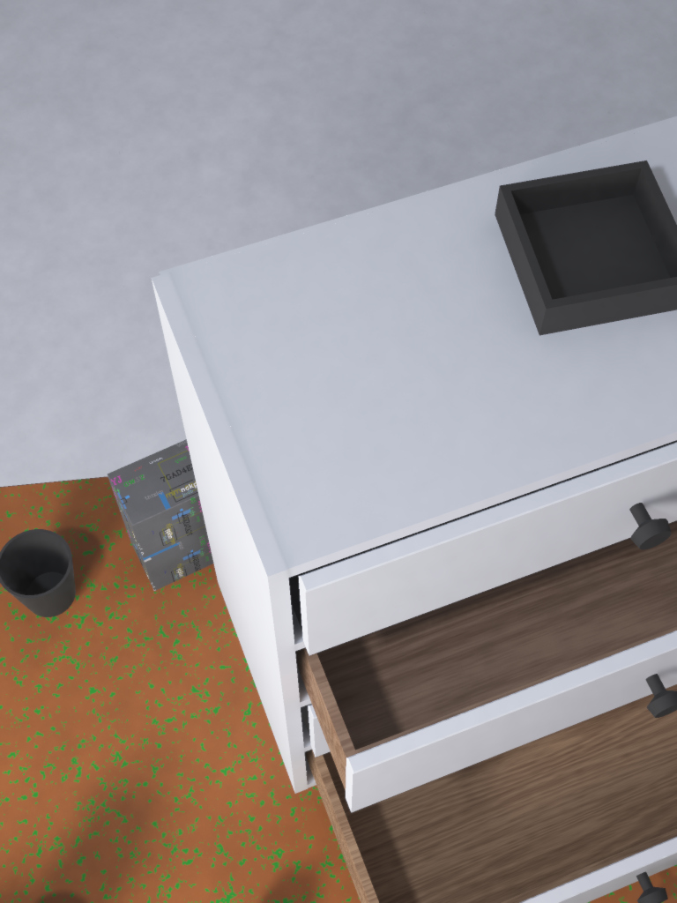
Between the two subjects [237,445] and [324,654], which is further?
[324,654]

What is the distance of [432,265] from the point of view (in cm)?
85.3

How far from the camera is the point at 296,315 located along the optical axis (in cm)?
83.2

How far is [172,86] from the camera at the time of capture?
281.5cm

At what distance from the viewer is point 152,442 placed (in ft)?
7.697

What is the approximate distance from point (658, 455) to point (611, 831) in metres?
0.525

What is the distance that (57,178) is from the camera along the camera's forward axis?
2.677m

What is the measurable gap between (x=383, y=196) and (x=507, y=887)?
5.888 feet

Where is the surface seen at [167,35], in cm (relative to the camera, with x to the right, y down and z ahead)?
(-41.1, -99.5, 289.8)

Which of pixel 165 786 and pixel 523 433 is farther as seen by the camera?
pixel 165 786

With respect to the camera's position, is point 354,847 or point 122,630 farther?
point 122,630

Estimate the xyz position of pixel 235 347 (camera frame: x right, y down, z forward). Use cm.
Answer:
(-6.9, -7.0, 81.9)

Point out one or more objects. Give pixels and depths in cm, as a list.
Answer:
- box (163, 514): 118.1 cm

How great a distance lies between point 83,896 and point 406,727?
41.5 centimetres

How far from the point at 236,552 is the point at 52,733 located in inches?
17.31

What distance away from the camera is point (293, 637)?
838mm

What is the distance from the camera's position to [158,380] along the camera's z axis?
2416 mm

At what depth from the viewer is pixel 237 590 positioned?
1045 millimetres
